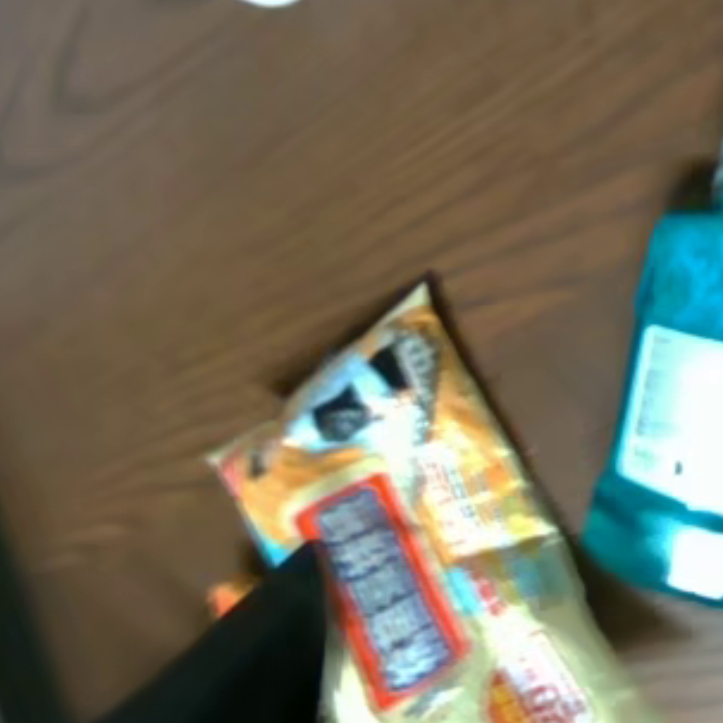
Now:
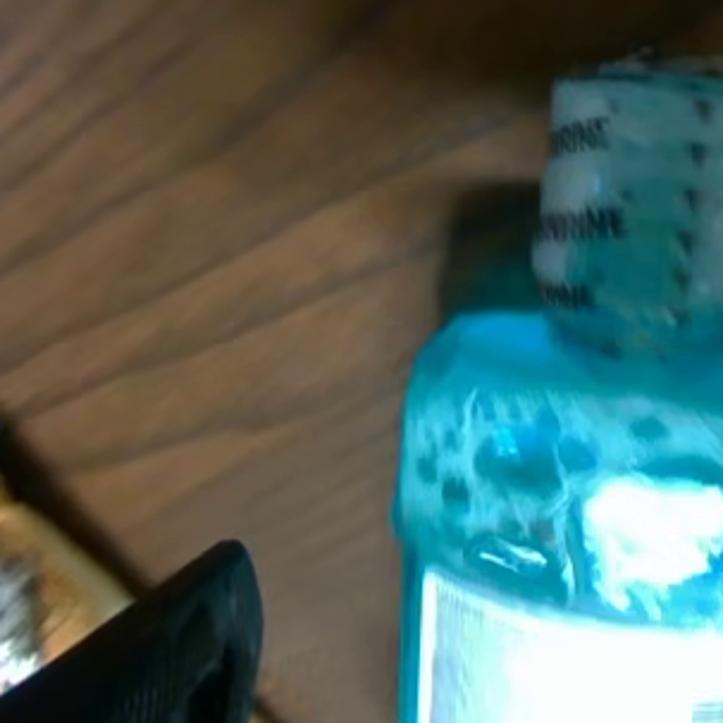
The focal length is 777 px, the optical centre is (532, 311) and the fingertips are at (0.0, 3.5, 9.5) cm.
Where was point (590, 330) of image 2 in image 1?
out of view
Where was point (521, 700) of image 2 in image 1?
[686, 383]
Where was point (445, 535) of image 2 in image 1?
[659, 305]
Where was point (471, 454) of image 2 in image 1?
[676, 260]
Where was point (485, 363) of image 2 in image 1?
[689, 221]
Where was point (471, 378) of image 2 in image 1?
[681, 224]
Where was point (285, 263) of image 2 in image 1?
[597, 201]
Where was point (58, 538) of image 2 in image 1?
[449, 339]
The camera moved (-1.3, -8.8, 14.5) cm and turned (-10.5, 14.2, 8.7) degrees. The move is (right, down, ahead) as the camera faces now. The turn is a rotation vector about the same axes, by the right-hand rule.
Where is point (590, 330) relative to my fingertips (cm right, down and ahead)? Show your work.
Same point in image 1: out of view, so can't triangulate
Depth ≈ 10.6 cm
Right of the camera = (x - centre x) · depth / focal length = (590 - 532) · 10.6 / 777 = 0.8 cm
Down from the camera = (y - centre y) · depth / focal length = (330 - 311) · 10.6 / 777 = 0.3 cm
From the fingertips = (right, down, depth) - fingertips = (0.8, 0.3, 10.6) - (0.0, 3.5, 9.5) = (0.8, -3.2, 1.1) cm
Between the fingers? no
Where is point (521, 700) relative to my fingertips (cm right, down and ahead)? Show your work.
Same point in image 1: (686, 383)
Lens distortion: small
With the camera's turn undone = (686, 383) rotated by (10.5, -14.2, -8.7) degrees = (490, 231)
Shift in y = 231 - 700 = -469 px
Pixels from centre = 231 - 311 = -80 px
Depth = (focal length · move down - pixels from centre · move ahead) / shift = (777 · (-8.8) - (-80) · 14.5) / (-469) = (-6837.6 - (-1160)) / (-469) = -5677.6 / (-469) = 12.1 cm
Right of the camera = (x - centre x) · depth / focal length = (521 - 532) · 12.1 / 777 = -0.2 cm
Down from the camera = (y - centre y) · depth / focal length = (700 - 311) · 12.1 / 777 = 6.1 cm
From the fingertips = (right, down, depth) - fingertips = (-0.2, 6.1, 12.1) - (0.0, 3.5, 9.5) = (-0.2, 2.6, 2.6) cm
Between the fingers? no
